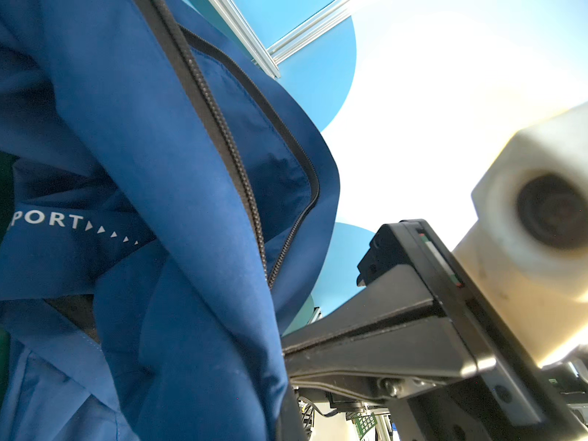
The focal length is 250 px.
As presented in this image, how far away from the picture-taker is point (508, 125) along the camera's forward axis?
64.8 cm

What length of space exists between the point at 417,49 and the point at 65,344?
850 mm

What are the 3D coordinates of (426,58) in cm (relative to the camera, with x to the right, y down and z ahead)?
(31.8, -36.8, 68.8)

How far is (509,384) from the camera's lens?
0.10 m

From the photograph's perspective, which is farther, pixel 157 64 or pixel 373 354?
pixel 373 354

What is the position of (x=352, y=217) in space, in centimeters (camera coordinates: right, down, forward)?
(16.7, -0.1, 75.2)

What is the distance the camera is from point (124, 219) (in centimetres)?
16.1

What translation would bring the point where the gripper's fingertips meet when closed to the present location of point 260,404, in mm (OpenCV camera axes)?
(1, -9, -21)

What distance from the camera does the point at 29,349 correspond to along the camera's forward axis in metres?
0.13

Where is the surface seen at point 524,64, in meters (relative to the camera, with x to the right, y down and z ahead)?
(0.499, -0.316, 0.637)

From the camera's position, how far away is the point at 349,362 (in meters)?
0.10

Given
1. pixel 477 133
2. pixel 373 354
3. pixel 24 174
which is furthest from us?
pixel 477 133

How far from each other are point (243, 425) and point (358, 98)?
2.572 feet

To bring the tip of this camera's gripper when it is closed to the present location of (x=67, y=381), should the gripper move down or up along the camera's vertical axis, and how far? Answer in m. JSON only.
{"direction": "down", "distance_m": 0.035}

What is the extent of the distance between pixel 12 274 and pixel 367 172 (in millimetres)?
729

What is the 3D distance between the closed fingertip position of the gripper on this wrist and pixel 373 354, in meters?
0.05

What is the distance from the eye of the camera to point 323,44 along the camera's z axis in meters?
0.75

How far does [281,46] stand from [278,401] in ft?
2.79

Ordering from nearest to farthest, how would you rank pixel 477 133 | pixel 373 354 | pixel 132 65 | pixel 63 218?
pixel 132 65 → pixel 373 354 → pixel 63 218 → pixel 477 133

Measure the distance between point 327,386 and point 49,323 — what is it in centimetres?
17.7

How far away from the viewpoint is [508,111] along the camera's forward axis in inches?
25.47

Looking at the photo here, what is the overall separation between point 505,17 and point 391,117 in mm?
270

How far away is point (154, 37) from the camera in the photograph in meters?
0.08

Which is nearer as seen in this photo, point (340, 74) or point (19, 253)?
point (19, 253)

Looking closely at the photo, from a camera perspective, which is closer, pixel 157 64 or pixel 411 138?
pixel 157 64

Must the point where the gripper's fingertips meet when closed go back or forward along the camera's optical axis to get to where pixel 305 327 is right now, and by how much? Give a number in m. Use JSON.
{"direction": "forward", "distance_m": 0.023}

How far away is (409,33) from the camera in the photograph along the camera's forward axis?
0.69 metres
